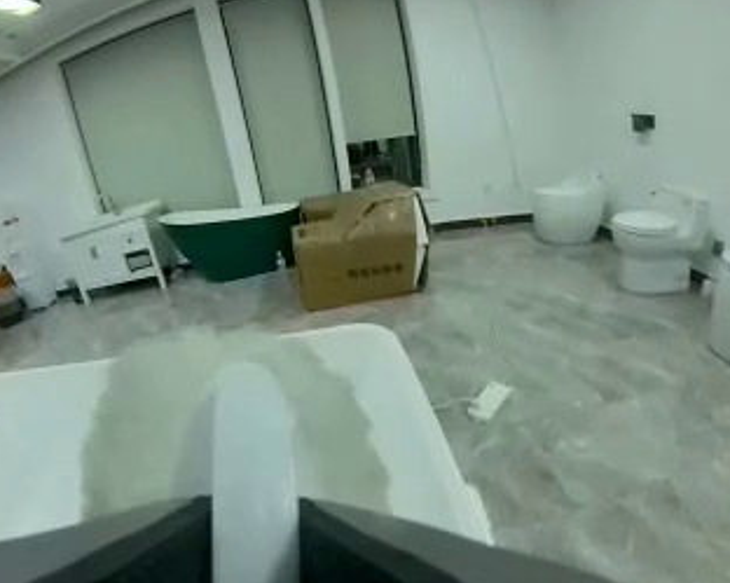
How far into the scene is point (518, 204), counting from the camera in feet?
Measured from the camera, point (518, 204) is 12.7 feet away.
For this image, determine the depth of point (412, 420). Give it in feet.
The range from the camera to point (412, 420) is 2.1 feet.
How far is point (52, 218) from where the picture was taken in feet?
From where the picture was taken, point (52, 218) is about 10.0 feet away.
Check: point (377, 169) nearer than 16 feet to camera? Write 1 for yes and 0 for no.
1
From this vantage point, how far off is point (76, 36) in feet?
Relative to the camera, point (76, 36) sits at a depth of 8.2 feet.
